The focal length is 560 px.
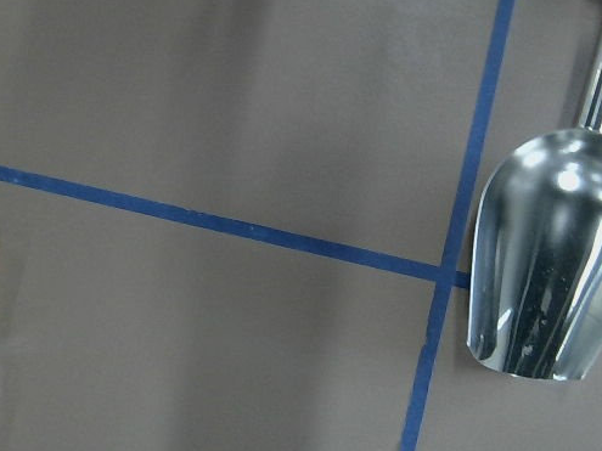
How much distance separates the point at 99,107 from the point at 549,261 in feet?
0.983

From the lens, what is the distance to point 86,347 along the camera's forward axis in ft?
1.209

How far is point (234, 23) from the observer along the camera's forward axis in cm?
37.5

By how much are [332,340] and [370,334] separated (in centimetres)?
2.4

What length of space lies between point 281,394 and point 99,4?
0.285 meters

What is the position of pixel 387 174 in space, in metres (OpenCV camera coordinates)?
(0.055, -0.033, 0.358)

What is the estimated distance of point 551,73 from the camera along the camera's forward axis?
1.158ft

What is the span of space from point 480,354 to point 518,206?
0.298 feet

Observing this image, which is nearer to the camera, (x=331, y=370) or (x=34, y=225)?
(x=331, y=370)

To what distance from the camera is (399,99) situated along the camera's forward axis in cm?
36.1

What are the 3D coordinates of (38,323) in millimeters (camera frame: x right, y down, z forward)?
(-172, 65, 373)

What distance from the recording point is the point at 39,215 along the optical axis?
37.8 cm

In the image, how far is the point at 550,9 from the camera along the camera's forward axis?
355 mm

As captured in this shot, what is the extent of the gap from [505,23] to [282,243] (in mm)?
200

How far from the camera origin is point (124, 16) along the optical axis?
15.08 inches

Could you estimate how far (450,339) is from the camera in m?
0.346

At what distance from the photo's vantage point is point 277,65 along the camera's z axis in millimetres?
370

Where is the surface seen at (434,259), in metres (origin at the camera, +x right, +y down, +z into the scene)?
(0.084, 0.021, 0.351)

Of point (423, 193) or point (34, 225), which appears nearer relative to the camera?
point (423, 193)

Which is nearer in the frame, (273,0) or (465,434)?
(465,434)

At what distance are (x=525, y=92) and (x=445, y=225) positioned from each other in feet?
0.323
